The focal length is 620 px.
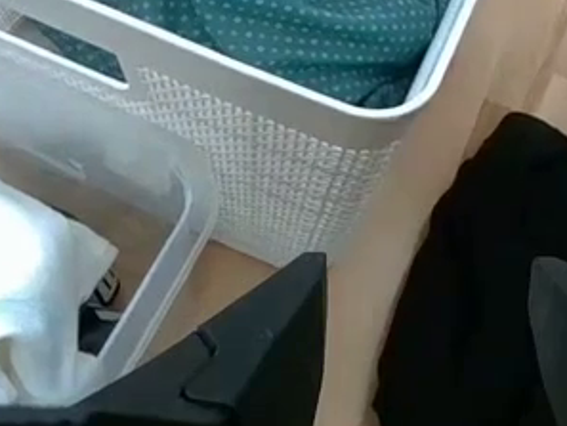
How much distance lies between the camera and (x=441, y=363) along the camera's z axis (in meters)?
0.33

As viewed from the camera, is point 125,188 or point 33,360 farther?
point 125,188

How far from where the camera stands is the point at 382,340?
38.0 centimetres

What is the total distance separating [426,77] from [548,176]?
0.686 feet

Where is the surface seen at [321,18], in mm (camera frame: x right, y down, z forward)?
(22, -110, 346)

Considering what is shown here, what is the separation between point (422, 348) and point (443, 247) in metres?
0.07

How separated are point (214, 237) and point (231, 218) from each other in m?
0.05

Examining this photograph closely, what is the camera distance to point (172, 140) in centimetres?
27.4

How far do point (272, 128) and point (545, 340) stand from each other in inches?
5.57

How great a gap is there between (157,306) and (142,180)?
12.3 centimetres

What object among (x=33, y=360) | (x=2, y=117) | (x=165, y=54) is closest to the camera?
(x=165, y=54)

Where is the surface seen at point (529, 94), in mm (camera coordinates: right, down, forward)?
(193, -93, 460)

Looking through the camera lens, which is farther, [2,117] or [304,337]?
[2,117]

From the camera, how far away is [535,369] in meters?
0.34

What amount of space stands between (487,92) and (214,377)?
43.9 centimetres

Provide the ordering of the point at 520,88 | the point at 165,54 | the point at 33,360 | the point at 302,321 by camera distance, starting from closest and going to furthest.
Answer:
the point at 302,321 < the point at 165,54 < the point at 33,360 < the point at 520,88

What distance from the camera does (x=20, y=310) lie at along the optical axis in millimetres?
242

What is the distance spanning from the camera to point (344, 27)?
35.3 cm

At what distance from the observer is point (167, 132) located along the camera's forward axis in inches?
10.50

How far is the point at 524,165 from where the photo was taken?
0.38 metres

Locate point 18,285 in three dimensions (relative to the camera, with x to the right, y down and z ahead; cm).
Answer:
(-9.7, 2.6, 24.7)

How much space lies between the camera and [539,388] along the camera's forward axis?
1.114 feet

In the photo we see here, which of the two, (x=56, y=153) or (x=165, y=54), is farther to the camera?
(x=56, y=153)
